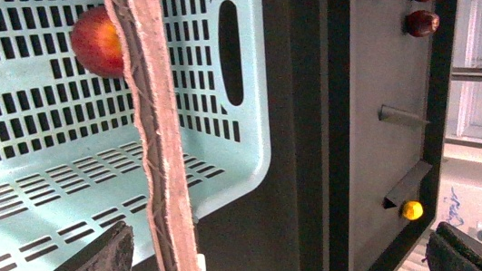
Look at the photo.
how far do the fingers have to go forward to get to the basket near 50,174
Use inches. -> Around 10 in to go.
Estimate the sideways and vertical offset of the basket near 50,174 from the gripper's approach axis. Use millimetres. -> Move the gripper 221 mm left and 143 mm down.
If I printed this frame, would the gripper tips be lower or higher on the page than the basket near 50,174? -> In the frame, the gripper tips appear lower than the basket near 50,174.
